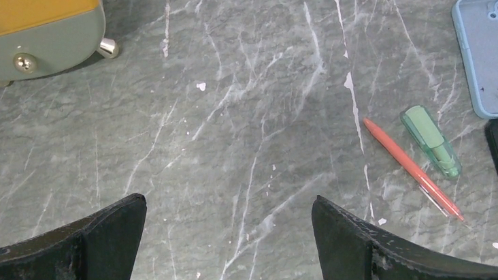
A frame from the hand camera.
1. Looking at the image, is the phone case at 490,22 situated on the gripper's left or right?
right
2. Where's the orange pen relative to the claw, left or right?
right
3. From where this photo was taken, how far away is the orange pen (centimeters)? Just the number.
30.6
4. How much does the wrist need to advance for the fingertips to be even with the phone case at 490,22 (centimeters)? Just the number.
26.9
